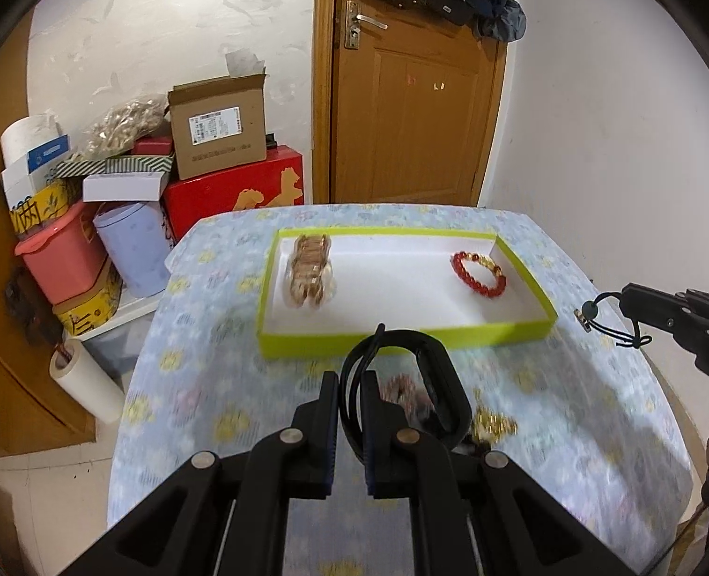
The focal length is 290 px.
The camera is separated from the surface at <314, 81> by 73.3 centimetres.
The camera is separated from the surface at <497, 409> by 19.5 centimetres.
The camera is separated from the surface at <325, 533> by 12.5 centimetres.
